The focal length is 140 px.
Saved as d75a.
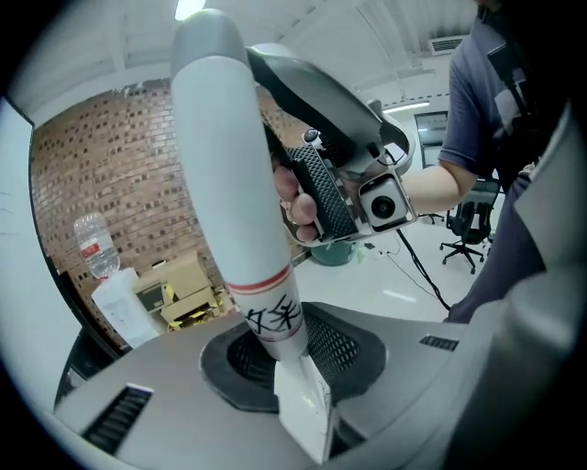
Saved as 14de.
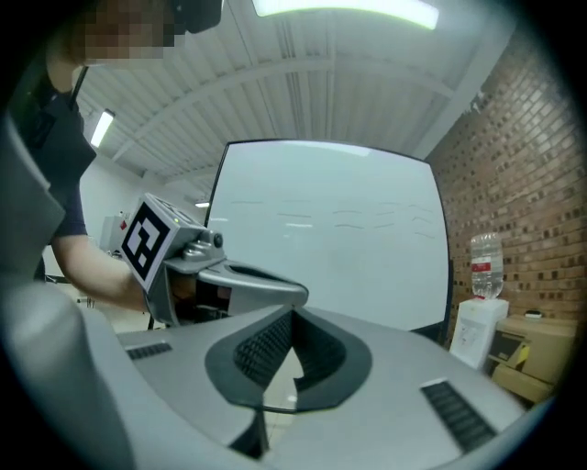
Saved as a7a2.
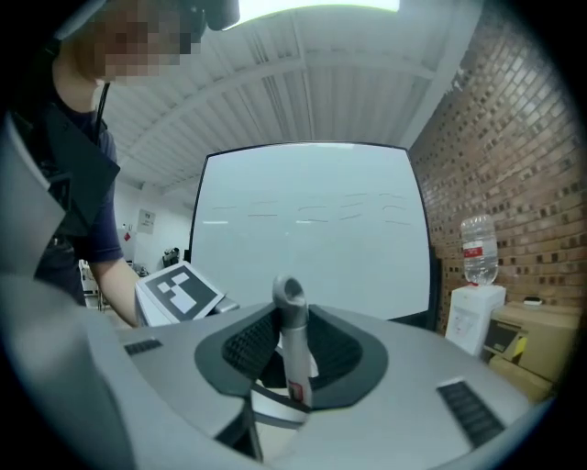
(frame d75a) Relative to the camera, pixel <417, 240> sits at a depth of 5.7 ft.
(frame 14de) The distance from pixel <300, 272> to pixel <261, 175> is 1.4 ft.
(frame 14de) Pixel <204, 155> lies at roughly 7.2 ft from the camera.
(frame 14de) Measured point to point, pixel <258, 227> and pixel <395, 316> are 2.1 ft apart.
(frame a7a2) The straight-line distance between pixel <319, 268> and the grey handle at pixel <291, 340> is 1.5 ft.
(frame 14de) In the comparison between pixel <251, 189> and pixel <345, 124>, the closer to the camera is pixel <251, 189>.
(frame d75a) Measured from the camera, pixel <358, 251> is 5.9 ft away.
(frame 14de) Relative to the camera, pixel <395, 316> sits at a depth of 1.4 ft.
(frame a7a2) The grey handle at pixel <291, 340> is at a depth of 0.3 ft.
